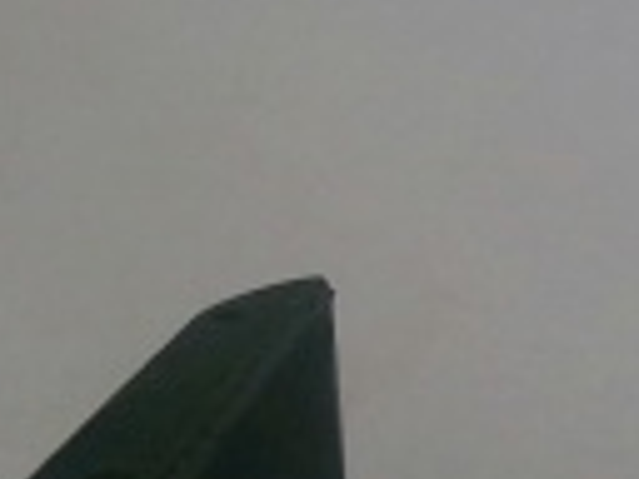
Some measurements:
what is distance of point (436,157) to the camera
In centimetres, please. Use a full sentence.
The distance between the lens and point (436,157) is 25.3 centimetres.
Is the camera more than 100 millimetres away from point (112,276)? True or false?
true
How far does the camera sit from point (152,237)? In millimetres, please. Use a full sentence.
From the lens, point (152,237) is about 246 millimetres away.
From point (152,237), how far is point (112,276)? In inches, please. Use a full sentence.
Measured in 3D, the distance from point (152,237) to point (112,276) is 0.5 inches.
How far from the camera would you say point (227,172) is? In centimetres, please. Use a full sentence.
The camera sees point (227,172) at a depth of 25.9 centimetres.
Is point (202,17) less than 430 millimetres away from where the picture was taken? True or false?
true
